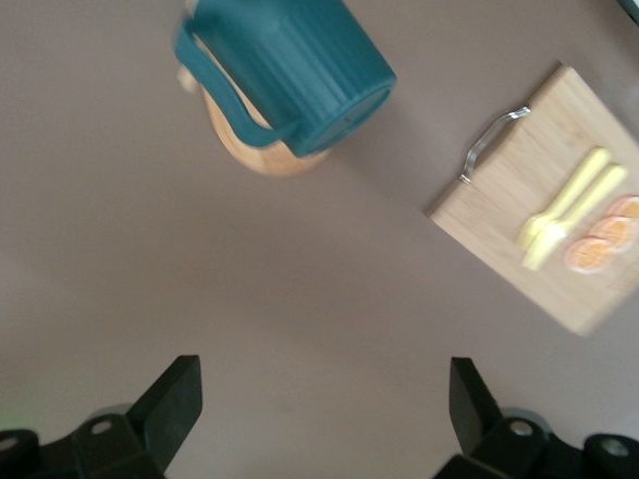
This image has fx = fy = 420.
L/R offset to the cutting board at 484,212 - right 17.9cm
the cutting board at 484,212 height off gripper centerline, wrist view - up 4.2cm
